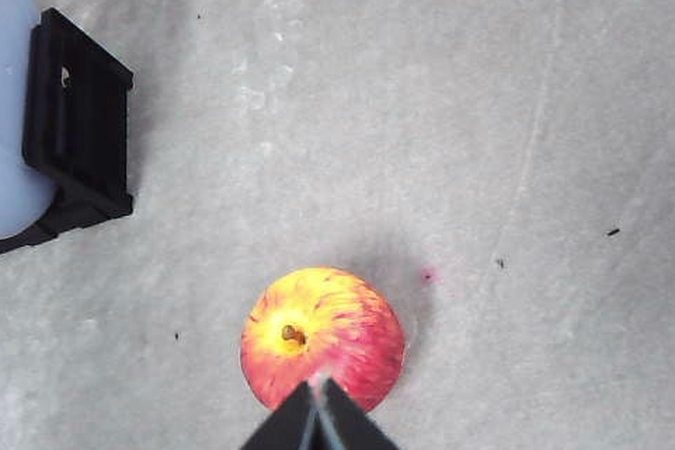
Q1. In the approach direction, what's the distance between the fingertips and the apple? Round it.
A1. 14 cm.

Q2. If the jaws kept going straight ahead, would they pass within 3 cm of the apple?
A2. Nope.

